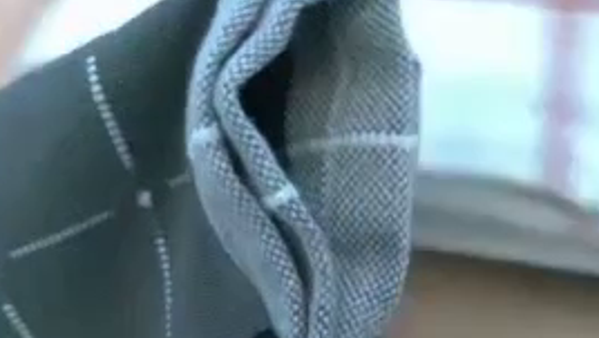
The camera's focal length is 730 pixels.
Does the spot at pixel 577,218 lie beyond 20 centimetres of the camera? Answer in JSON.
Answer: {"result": false}
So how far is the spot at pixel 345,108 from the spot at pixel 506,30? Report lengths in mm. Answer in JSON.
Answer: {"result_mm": 109}
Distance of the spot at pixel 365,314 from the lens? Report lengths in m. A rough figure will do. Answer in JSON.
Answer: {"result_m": 0.09}
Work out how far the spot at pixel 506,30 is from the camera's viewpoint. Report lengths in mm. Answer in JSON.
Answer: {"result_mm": 195}
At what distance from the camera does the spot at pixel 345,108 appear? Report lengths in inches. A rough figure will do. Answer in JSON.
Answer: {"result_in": 4}
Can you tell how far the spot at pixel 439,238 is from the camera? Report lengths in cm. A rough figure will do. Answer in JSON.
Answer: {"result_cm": 18}
